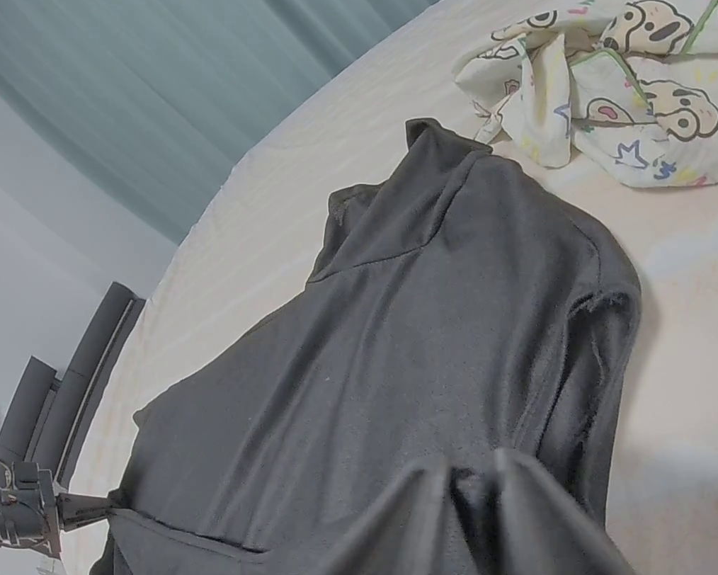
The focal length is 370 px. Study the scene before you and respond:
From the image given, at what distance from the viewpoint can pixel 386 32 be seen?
1.24 metres

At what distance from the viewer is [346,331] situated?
0.786 feet

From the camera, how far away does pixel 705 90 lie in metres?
0.10

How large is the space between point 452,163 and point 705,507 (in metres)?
0.22

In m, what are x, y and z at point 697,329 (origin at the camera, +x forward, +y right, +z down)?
(0.091, 0.114, 0.017)

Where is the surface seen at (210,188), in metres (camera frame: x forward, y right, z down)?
(2.124, -0.888, -0.562)

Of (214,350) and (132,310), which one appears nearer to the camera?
(214,350)

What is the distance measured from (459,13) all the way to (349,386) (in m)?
0.73

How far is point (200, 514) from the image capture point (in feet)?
0.84

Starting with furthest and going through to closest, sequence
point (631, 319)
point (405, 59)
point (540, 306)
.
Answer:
1. point (405, 59)
2. point (540, 306)
3. point (631, 319)

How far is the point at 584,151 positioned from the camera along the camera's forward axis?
165mm

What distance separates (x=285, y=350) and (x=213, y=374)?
0.434ft

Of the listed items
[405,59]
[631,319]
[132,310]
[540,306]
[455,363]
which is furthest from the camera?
[132,310]

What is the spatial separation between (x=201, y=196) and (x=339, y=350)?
2.26 meters

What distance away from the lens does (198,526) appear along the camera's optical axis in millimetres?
250

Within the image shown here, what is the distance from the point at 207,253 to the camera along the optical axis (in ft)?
2.61

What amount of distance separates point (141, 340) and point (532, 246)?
3.078ft

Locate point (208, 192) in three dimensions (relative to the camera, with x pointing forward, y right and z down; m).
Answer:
(2.155, -0.911, -0.540)

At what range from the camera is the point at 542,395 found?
0.389 feet

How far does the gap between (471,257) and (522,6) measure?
0.44 meters

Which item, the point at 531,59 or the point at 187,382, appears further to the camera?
the point at 187,382

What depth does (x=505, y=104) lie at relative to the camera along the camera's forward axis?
8.02 inches

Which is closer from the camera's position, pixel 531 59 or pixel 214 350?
pixel 531 59
